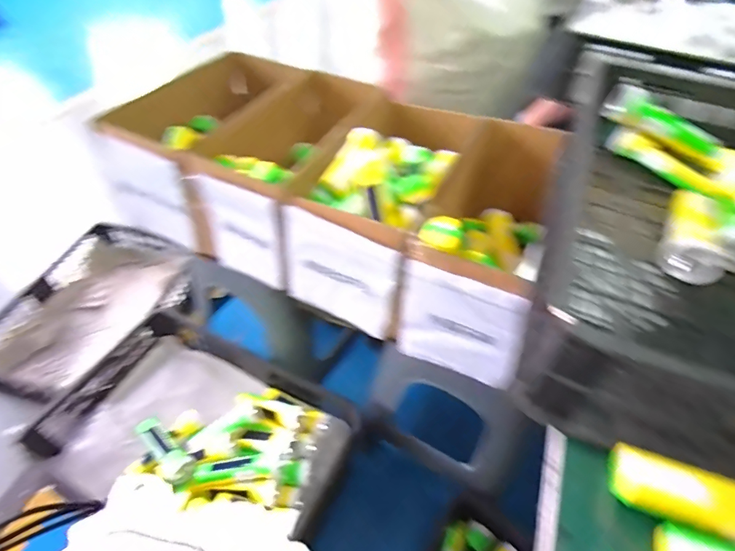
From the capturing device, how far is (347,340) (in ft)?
3.903

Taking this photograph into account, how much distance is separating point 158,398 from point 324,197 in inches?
28.36

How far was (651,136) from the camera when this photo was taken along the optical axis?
71.4 centimetres

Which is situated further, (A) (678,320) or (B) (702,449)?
(A) (678,320)

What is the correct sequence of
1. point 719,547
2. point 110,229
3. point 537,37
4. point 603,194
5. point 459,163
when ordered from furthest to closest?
point 110,229 > point 537,37 > point 459,163 > point 603,194 > point 719,547

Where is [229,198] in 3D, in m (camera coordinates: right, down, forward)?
(-0.230, -0.128, 0.732)

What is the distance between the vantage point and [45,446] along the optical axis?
3.069ft

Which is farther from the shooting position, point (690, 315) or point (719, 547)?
point (690, 315)

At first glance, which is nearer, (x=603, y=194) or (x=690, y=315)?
(x=690, y=315)

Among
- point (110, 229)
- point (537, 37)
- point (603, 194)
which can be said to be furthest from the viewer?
point (110, 229)

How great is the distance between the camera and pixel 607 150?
2.457 ft

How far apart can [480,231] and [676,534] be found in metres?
0.624

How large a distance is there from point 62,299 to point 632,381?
151.9 cm

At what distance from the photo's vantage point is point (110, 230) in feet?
4.797

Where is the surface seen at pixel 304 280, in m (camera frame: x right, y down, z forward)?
(-0.113, 0.008, 0.785)

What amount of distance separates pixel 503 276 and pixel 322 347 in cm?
68.4

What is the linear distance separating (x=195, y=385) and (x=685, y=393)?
3.414 feet

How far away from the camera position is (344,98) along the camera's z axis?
102.1cm

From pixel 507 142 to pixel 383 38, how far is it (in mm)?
400

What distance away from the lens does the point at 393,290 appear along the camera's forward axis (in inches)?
27.03

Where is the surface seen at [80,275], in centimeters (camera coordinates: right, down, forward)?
(-91.2, 0.1, 140.1)

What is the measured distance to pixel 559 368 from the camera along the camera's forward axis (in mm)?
370

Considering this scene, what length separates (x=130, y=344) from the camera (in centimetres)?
104.0
